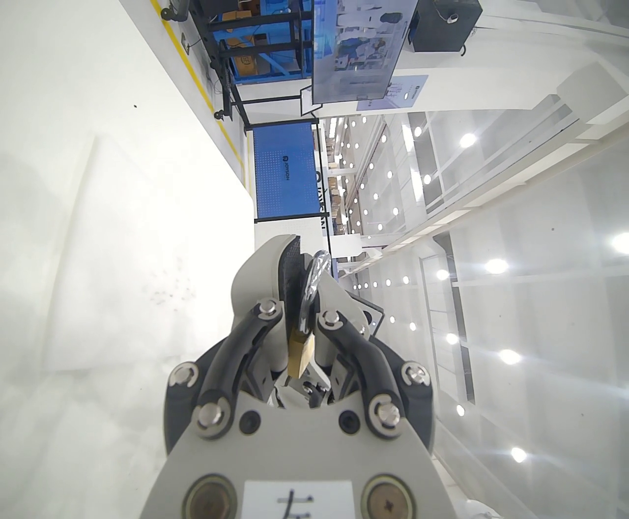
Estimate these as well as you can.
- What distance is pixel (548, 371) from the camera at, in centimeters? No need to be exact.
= 391
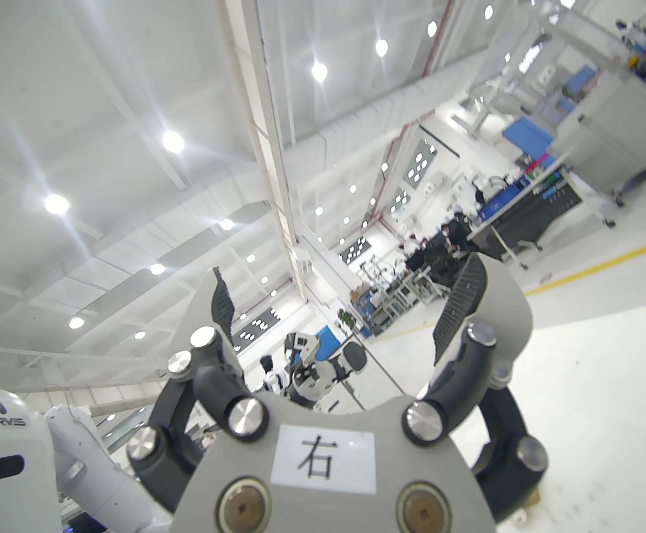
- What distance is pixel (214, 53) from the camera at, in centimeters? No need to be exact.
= 240
